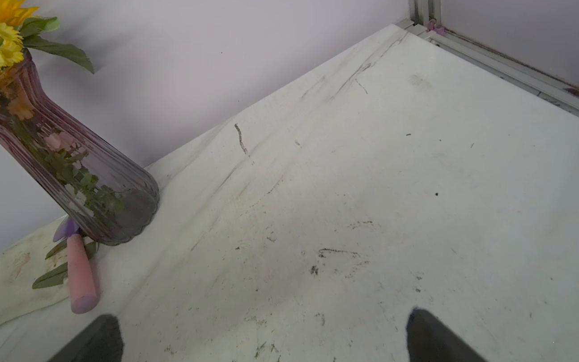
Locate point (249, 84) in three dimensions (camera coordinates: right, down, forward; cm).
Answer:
(-6.4, -14.1, 45.6)

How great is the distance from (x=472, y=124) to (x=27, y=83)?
42.7 centimetres

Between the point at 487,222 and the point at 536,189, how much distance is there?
0.045m

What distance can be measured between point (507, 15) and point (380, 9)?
0.522 feet

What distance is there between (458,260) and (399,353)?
0.078m

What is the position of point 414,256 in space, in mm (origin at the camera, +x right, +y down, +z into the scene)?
(97, 54, 257)

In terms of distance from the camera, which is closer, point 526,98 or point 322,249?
point 322,249

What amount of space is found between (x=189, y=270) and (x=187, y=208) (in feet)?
0.270

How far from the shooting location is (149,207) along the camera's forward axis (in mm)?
373

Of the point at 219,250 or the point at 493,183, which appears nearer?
the point at 493,183

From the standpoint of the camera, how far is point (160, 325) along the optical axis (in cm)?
29.3

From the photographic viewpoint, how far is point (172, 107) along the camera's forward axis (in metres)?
0.434

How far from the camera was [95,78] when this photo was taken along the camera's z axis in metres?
0.376

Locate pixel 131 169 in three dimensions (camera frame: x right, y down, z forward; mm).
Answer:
(-198, -14, 359)

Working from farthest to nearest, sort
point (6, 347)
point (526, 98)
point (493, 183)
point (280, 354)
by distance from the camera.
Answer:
point (6, 347), point (526, 98), point (493, 183), point (280, 354)

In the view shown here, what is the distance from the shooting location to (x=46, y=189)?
0.309m

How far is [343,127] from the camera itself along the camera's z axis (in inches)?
14.38

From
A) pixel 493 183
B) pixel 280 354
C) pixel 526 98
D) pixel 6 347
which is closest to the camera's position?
pixel 280 354

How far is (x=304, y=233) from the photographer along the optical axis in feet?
0.982

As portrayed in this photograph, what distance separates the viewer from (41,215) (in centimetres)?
45.9

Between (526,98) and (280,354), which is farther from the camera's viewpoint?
(526,98)

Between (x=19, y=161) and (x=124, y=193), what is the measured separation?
0.106 meters

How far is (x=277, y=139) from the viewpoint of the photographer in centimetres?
39.1
